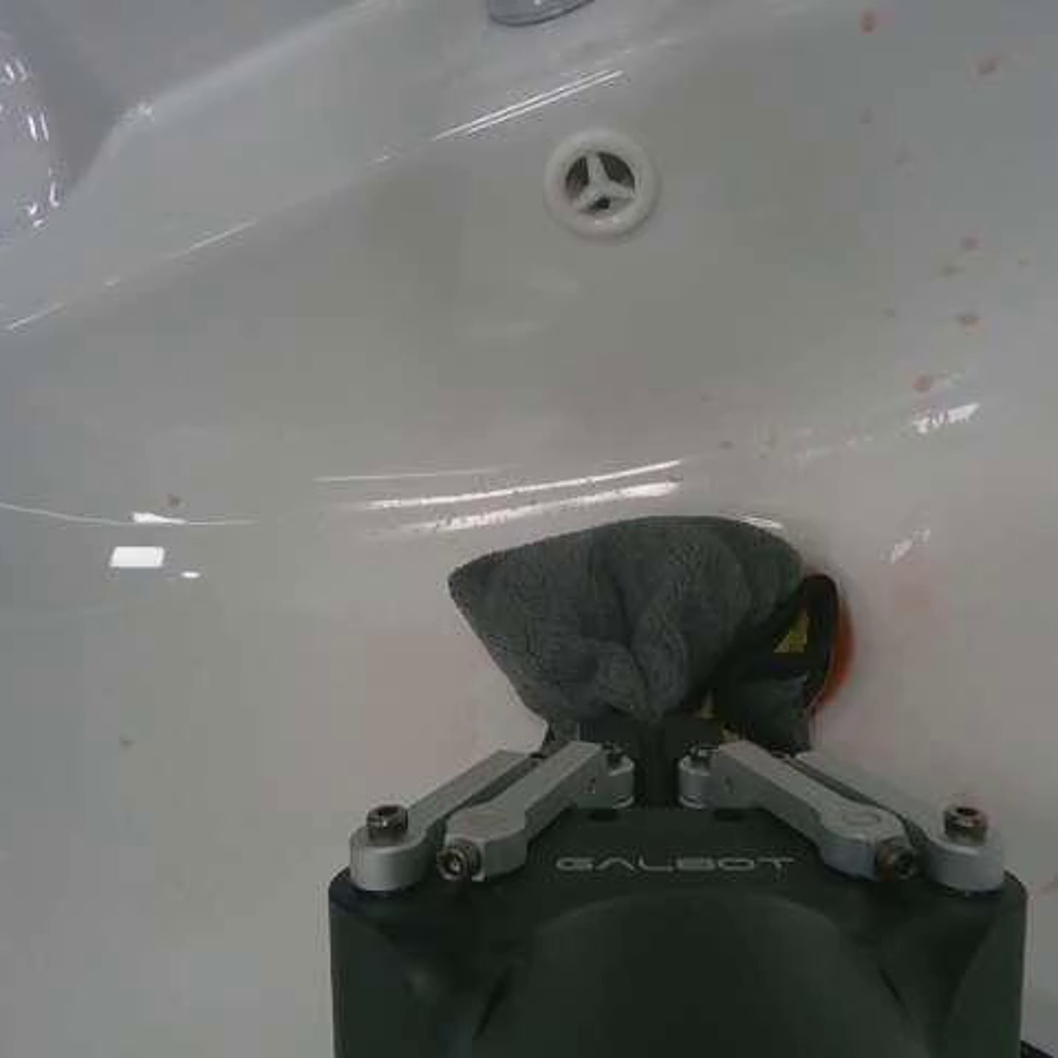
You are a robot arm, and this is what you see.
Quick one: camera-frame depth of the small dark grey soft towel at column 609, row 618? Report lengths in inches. ~8.0 in
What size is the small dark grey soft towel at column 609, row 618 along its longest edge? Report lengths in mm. ~80 mm
